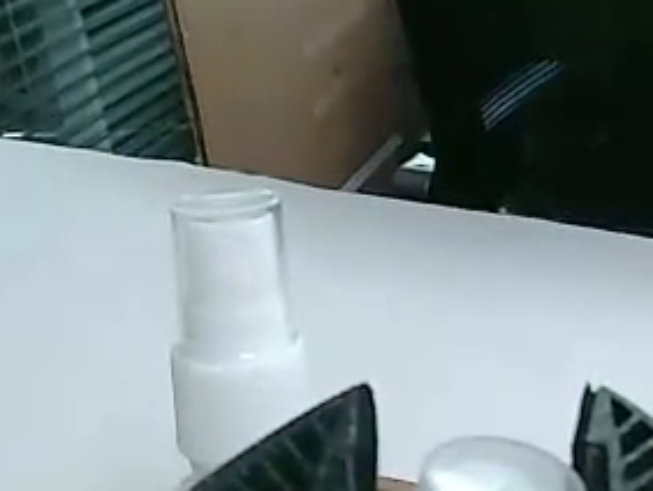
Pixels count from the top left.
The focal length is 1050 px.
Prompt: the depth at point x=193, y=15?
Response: That's 36.5 in.

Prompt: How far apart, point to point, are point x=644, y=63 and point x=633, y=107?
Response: About 1.1 in.

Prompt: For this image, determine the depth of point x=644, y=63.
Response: Approximately 21.7 in.

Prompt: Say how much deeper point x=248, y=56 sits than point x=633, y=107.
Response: 17.1 in farther.

